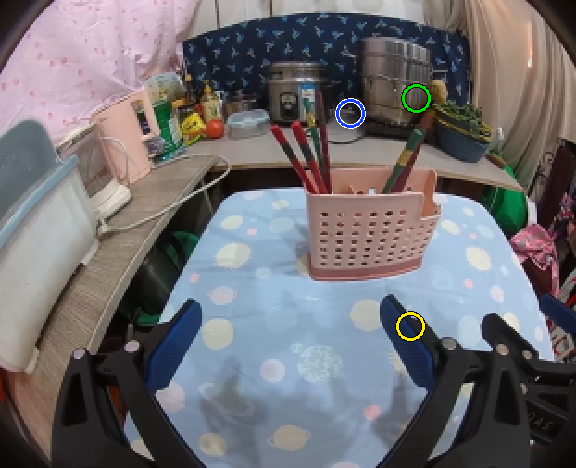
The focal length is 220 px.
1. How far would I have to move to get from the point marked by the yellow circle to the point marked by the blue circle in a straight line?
Roughly 110.4 centimetres
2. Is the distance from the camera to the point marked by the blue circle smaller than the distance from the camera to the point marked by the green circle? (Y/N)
N
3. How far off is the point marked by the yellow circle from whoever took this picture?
Roughly 7.8 centimetres
